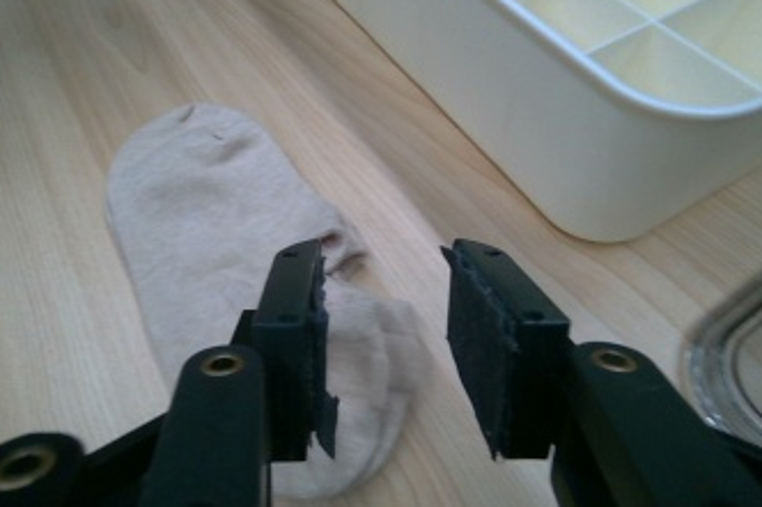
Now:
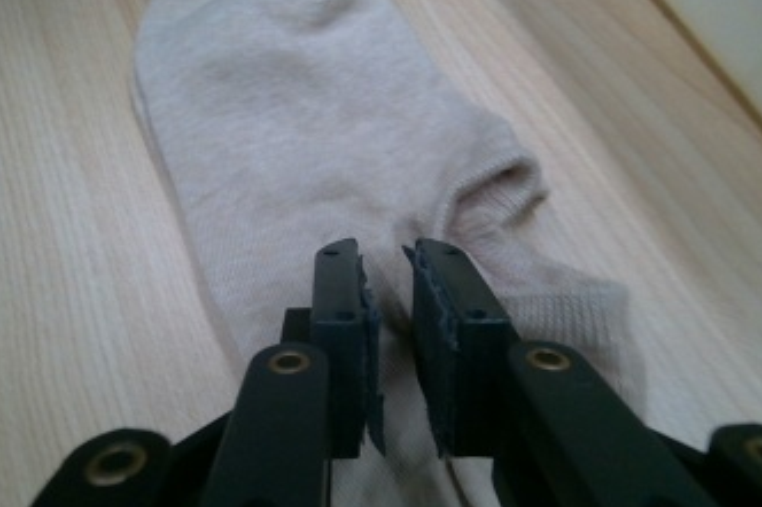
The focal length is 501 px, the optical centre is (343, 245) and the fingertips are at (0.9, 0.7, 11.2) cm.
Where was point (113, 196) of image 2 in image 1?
[98, 286]
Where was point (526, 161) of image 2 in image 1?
[337, 231]
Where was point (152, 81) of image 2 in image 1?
[117, 202]
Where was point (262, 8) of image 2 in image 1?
[186, 152]
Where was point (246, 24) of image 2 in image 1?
[175, 162]
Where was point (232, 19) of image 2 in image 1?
[167, 160]
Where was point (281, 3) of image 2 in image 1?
[197, 148]
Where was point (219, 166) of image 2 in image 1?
[158, 251]
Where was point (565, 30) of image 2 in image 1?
[393, 143]
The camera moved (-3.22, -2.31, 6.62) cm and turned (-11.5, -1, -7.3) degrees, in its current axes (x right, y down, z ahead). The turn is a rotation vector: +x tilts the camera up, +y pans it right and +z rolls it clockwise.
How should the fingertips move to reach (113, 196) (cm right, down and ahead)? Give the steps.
Match in image 1: (98, 286)
Lens distortion: small
With the camera's turn undone = (98, 286) rotated by (11.5, 1, 7.3) degrees = (110, 154)
Parallax in y = 154 - 196 = -42 px
Pixels from centre = 154 - 245 = -91 px
Depth = (focal length · move down - pixels from centre · move ahead) / parallax = (501 · (-2.31) - (-91) · 6.62) / (-42) = (-1157.31 - (-602.42)) / (-42) = -554.89 / (-42) = 13.2 cm
Right of the camera = (x - centre x) · depth / focal length = (113 - 343) · 13.2 / 501 = -6.1 cm
Down from the camera = (y - centre y) · depth / focal length = (196 - 245) · 13.2 / 501 = -1.3 cm
From the fingertips = (right, down, depth) - fingertips = (-6.1, -1.3, 13.2) - (0.9, 0.7, 11.2) = (-7.0, -2.0, 2.0) cm
Is that point where the fingertips would close? no
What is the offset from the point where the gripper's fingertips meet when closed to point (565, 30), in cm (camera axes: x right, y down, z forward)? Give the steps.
Match in image 1: (393, 143)
Lens distortion: small
With the camera's turn undone = (393, 143) rotated by (11.5, 1, 7.3) degrees = (425, 41)
Parallax in x = 425 - 565 = -140 px
Pixels from centre = 425 - 343 = 82 px
Depth = (focal length · move right - pixels from centre · move ahead) / parallax = (501 · (-3.22) - 82 · 6.62) / (-140) = (-1613.22 - 542.84) / (-140) = -2156.06 / (-140) = 15.4 cm
Right of the camera = (x - centre x) · depth / focal length = (565 - 343) · 15.4 / 501 = 6.8 cm
Down from the camera = (y - centre y) · depth / focal length = (30 - 245) · 15.4 / 501 = -6.6 cm
From the fingertips = (right, down, depth) - fingertips = (6.8, -6.6, 15.4) - (0.9, 0.7, 11.2) = (5.9, -7.3, 4.2) cm
Is that point where the fingertips would close? no
